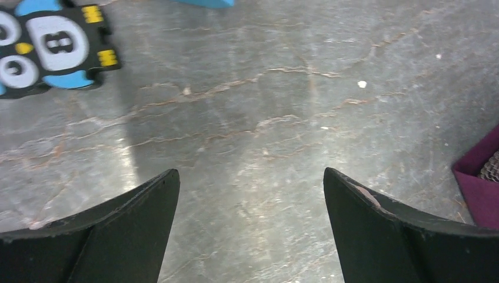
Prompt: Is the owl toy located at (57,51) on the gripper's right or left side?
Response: Easy: left.

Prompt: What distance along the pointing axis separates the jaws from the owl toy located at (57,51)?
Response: 5.3cm from the fingertips.

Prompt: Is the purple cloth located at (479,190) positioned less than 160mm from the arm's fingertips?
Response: no

